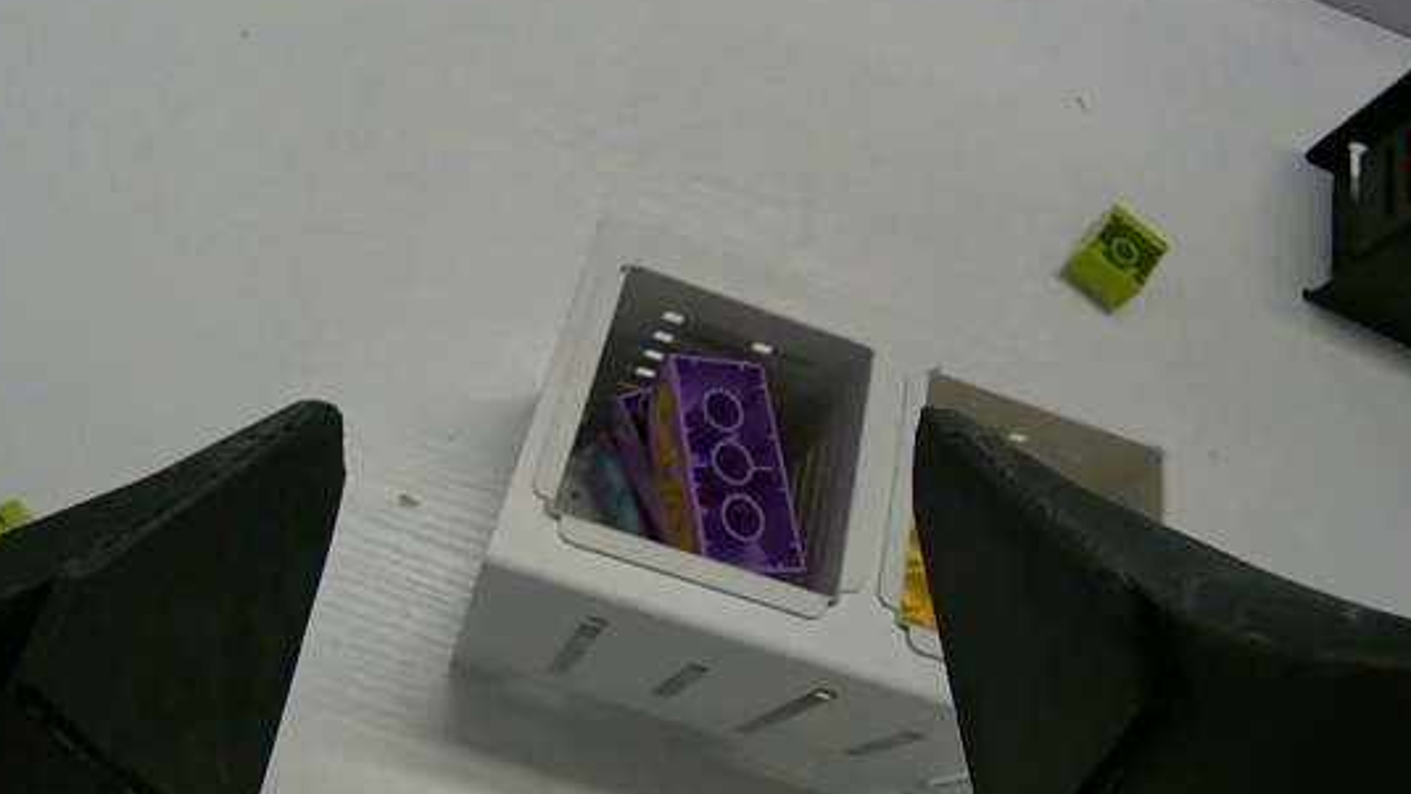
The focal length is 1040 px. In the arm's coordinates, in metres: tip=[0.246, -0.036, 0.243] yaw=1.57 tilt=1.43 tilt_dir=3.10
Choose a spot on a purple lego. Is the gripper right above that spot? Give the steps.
Purple lego: pixel (723, 497)
Spot straight below the gripper: (459, 708)
Offset right in the image ≈ 0.057 m
Offset up in the image ≈ 0.040 m
Image right, in the arm's axes = (cos(yaw), sin(yaw)) = (cos(1.57), sin(1.57)) = (0.001, 1.000)
Image up, in the arm's axes = (-sin(yaw), cos(yaw)) = (-1.000, 0.001)
Move = offset right × image right + offset up × image up = 0.057 × (0.001, 1.000) + 0.040 × (-1.000, 0.001) = (-0.040, 0.057) m
Goal = tip + move = (0.246, -0.036) + (-0.040, 0.057) = (0.206, 0.021) m
Distance to move = √((-0.040)² + 0.057²) = 0.070 m
Lined up (within 0.02 m)? 0.070 ≥ 0.02, so no
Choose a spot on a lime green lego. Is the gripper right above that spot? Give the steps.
Lime green lego: pixel (1116, 259)
Spot straight below the gripper: (459, 708)
Offset right in the image ≈ 0.278 m
Offset up in the image ≈ 0.207 m
Image right, in the arm's axes = (cos(yaw), sin(yaw)) = (cos(1.57), sin(1.57)) = (0.001, 1.000)
Image up, in the arm's axes = (-sin(yaw), cos(yaw)) = (-1.000, 0.001)
Move = offset right × image right + offset up × image up = 0.278 × (0.001, 1.000) + 0.207 × (-1.000, 0.001) = (-0.207, 0.278) m
Goal = tip + move = (0.246, -0.036) + (-0.207, 0.278) = (0.039, 0.242) m
Distance to move = √((-0.207)² + 0.278²) = 0.347 m
Lined up (within 0.02 m)? 0.347 ≥ 0.02, so no
